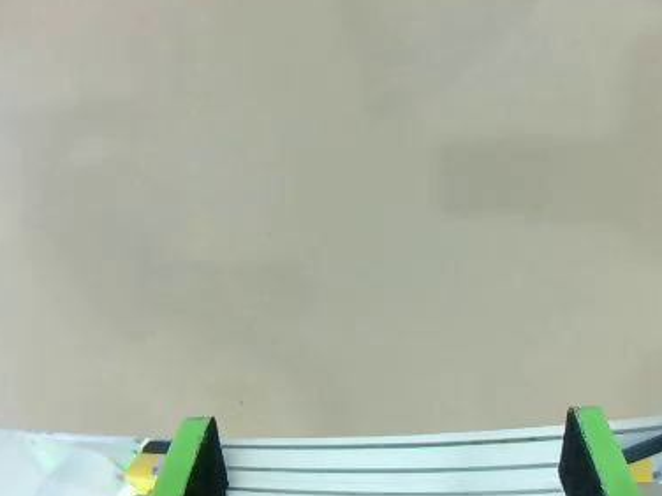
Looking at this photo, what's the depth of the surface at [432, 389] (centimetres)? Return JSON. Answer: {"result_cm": 32.5}
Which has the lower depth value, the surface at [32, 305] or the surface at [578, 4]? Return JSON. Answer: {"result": "surface at [578, 4]"}
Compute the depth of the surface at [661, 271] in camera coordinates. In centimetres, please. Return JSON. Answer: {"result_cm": 25.1}
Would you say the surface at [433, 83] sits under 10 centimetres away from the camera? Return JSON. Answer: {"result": false}
